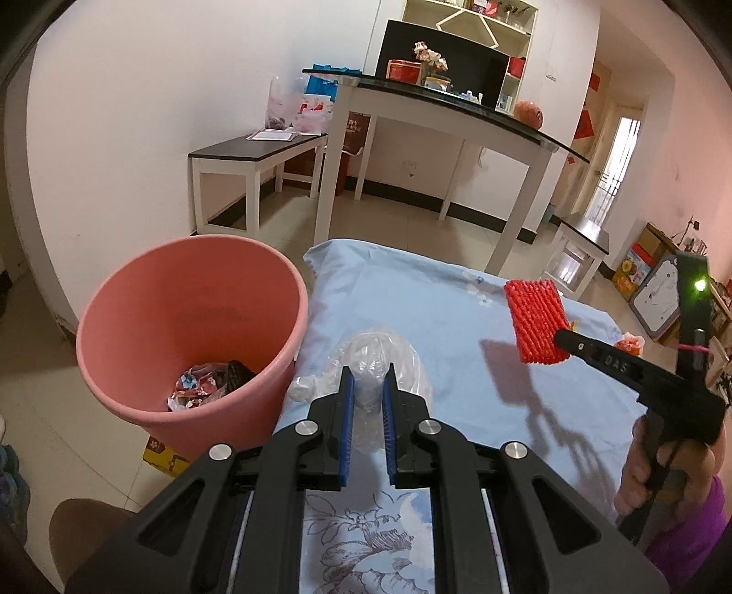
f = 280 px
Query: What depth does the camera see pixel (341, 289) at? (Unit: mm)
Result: 300 mm.
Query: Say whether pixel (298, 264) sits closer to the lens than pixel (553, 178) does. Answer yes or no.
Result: Yes.
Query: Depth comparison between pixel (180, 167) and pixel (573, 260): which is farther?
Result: Pixel (573, 260).
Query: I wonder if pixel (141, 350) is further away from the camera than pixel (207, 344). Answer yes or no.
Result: No.
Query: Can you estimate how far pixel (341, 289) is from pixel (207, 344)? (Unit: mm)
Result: 222 mm.
